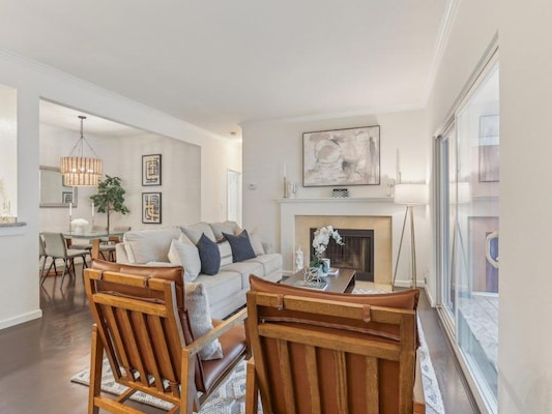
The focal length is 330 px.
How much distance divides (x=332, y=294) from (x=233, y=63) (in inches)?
121

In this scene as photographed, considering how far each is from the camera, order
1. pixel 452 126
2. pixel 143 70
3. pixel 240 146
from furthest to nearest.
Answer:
pixel 240 146, pixel 143 70, pixel 452 126

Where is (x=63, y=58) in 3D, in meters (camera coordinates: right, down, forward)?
(-2.17, -1.52, 3.25)

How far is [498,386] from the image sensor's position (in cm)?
159

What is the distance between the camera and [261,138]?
5787mm

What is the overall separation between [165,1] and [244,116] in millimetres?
3105

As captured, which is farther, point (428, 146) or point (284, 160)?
point (284, 160)

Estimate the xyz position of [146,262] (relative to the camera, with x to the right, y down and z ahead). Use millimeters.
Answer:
(-1209, 516, 2978)

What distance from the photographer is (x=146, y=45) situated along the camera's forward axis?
3.03 m

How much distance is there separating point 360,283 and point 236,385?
331 cm

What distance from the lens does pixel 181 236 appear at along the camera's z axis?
3433mm

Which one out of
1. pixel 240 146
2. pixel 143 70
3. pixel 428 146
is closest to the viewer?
pixel 143 70

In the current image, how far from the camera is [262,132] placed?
578 centimetres

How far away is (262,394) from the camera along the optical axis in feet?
4.03

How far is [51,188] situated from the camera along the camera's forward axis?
5963 mm

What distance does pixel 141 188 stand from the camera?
6.97 m

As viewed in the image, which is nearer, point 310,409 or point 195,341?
point 310,409

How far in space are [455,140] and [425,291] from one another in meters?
2.45

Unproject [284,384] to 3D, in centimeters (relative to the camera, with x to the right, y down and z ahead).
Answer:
(3, 64, 118)

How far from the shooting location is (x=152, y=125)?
5.05 meters

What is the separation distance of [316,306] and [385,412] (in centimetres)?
41

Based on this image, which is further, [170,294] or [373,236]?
[373,236]

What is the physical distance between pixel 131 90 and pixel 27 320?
9.60ft
